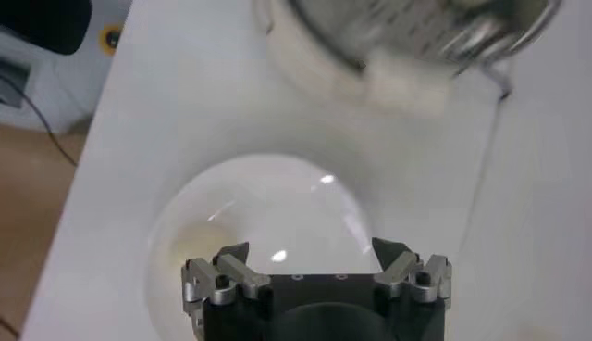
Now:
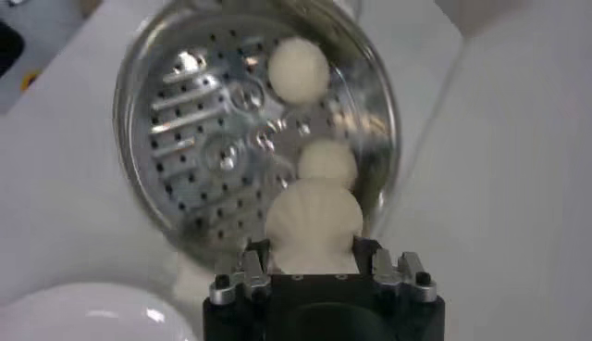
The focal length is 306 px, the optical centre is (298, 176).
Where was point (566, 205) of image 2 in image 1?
out of view
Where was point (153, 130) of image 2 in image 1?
out of view
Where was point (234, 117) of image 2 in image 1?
out of view
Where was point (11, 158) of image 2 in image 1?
[147, 54]
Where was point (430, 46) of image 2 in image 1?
out of view
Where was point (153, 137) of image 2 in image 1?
out of view
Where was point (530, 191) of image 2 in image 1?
out of view
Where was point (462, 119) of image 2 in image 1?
out of view
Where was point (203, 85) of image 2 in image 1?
out of view
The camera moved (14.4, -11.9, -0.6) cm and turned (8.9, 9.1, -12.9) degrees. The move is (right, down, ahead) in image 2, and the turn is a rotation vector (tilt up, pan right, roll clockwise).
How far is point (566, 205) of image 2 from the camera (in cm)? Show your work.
Same point in image 1: out of view, so can't triangulate
Depth ≈ 40.1 cm
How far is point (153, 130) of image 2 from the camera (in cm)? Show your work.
Same point in image 1: out of view, so can't triangulate
Depth ≈ 31.5 cm
